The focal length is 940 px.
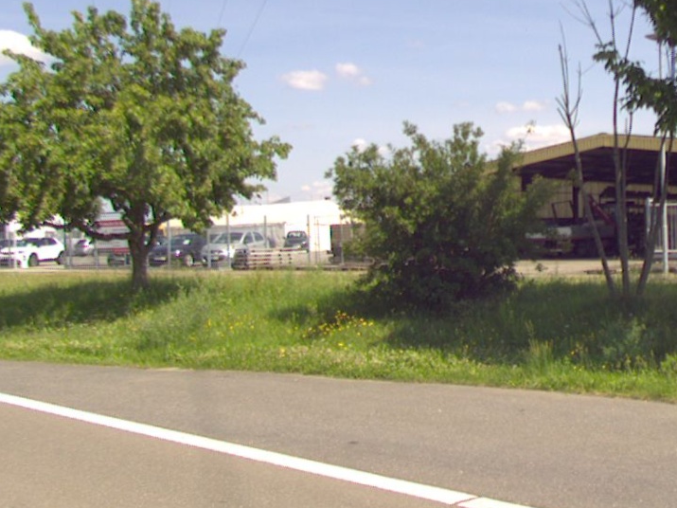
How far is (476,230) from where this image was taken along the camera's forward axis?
1410cm

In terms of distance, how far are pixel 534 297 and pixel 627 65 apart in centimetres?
457

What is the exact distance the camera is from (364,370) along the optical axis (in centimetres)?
1155

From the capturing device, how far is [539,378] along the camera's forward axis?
10.3 meters

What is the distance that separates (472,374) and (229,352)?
4097 millimetres

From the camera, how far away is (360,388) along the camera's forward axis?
35.5 feet

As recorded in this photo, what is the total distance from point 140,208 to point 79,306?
2.81 m

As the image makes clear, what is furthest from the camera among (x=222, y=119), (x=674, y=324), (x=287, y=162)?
(x=222, y=119)

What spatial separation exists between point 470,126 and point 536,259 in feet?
7.42

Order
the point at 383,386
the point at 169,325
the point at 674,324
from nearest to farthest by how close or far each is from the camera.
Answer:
the point at 383,386 → the point at 674,324 → the point at 169,325

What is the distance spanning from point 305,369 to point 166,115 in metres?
6.72

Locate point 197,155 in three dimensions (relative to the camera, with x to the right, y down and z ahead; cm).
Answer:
(-249, -174, 1780)

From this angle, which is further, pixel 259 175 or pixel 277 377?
pixel 259 175

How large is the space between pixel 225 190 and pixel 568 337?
7.86 m

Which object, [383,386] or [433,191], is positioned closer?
[383,386]

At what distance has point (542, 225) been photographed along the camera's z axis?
1378 centimetres

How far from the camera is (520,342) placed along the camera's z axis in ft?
39.9

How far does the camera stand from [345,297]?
16.8 metres

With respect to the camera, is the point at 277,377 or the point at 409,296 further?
the point at 409,296

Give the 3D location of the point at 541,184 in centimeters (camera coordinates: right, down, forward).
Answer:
(335, -111, 1524)

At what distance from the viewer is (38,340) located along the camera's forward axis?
17.1 m

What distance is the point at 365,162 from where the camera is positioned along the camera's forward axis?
14.2 m

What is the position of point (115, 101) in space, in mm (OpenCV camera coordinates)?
(-3904, -2639, 17684)
